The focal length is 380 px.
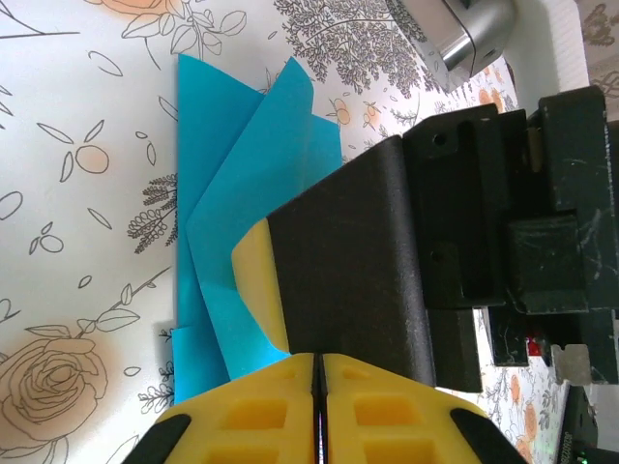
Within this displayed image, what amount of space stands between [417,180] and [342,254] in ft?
0.082

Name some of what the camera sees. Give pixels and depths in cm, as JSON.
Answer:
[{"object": "blue folds", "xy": [232, 193], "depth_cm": 14.6}]

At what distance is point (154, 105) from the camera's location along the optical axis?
5.23 inches

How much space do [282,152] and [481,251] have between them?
99 millimetres

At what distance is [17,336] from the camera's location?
0.095 meters

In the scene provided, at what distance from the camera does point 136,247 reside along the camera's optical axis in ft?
0.393

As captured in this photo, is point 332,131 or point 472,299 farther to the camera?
point 332,131

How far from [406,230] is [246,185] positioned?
0.083 meters

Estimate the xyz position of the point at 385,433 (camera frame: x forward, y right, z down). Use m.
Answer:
(0.058, 0.011, 0.031)

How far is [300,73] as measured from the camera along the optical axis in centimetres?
18.3

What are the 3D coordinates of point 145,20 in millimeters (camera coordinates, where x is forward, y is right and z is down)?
(136, -61, -78)

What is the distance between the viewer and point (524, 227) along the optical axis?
0.076m

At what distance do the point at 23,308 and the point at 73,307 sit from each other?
11 millimetres

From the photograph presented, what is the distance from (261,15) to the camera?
7.08 inches

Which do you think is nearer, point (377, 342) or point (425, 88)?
point (377, 342)

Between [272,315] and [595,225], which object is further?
[272,315]

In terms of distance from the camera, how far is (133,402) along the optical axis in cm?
11.1

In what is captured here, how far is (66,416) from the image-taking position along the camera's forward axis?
9.9 cm
